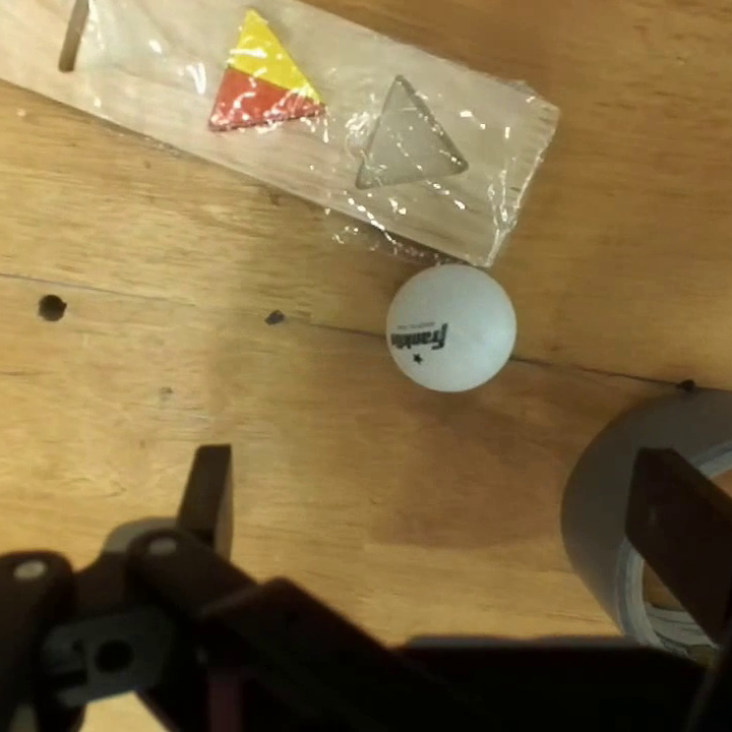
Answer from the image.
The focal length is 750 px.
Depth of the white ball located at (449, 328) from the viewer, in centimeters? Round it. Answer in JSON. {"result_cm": 22}
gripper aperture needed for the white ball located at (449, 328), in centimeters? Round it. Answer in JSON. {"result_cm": 4}
